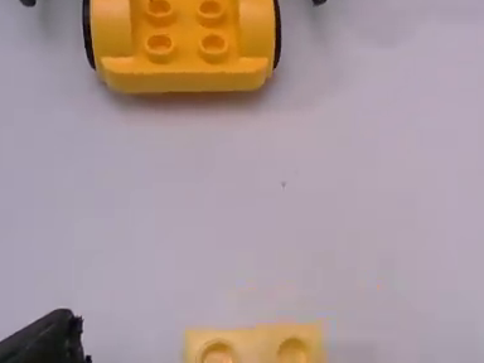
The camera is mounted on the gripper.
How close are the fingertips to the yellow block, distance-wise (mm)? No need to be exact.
My estimate: 18 millimeters.

